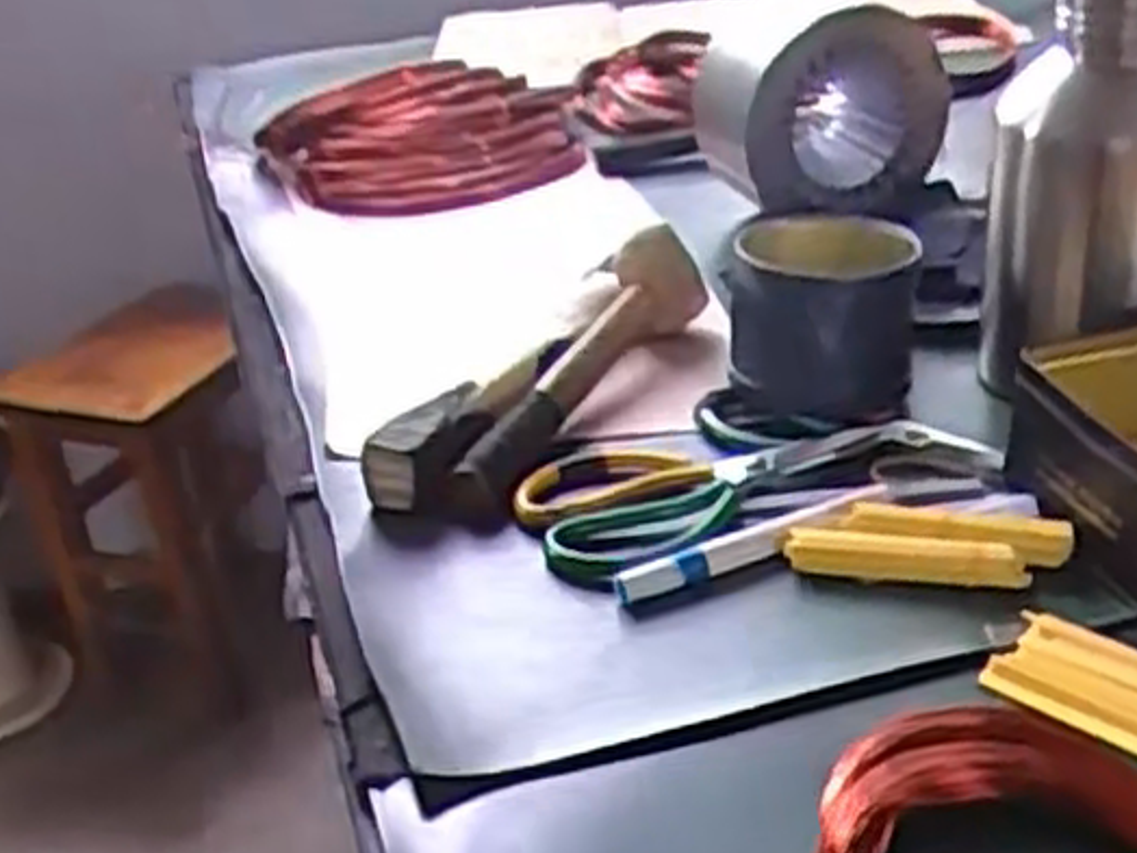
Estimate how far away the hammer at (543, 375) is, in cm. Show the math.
Edge pixels: (375, 512), (699, 268)
Actual size parallel to the image plane ≈ 22.4 cm
Size in pixels = √((699 - 375)² + (512 - 268)²) = 406 px
Focal length ≈ 1520 px
Depth = focal length · actual size / size in pixels = 1520 · 22.4 / 406 = 83.9 cm
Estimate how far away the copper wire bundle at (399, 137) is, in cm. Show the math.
Edge pixels: (257, 164), (568, 102)
Actual size parallel to the image plane ≈ 25.4 cm
Size in pixels = √((568 - 257)² + (164 - 102)²) = 317 px
Depth = focal length · actual size / size in pixels = 1520 · 25.4 / 317 = 121.8 cm
